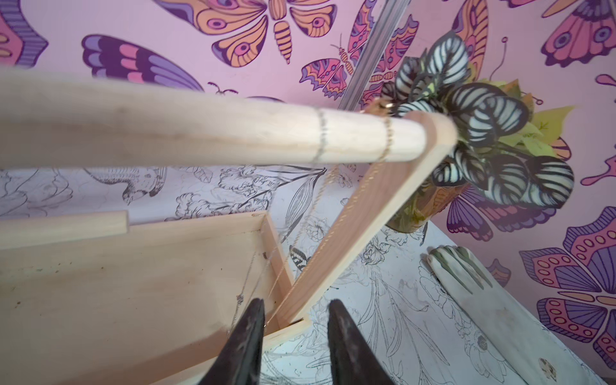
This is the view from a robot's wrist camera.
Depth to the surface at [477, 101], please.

9.3 in.

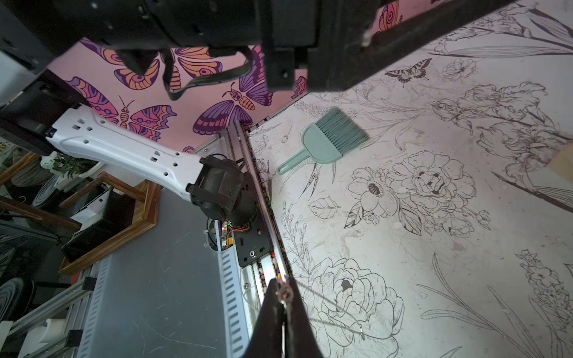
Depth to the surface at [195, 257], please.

17.1 in.

